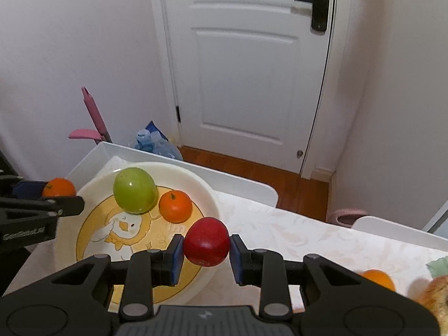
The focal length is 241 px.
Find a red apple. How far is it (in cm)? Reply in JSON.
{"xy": [206, 241], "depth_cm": 13.1}
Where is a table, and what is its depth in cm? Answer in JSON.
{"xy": [315, 239], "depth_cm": 26.1}
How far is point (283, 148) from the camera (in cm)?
127.0
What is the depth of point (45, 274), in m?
0.238
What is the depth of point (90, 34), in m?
0.694
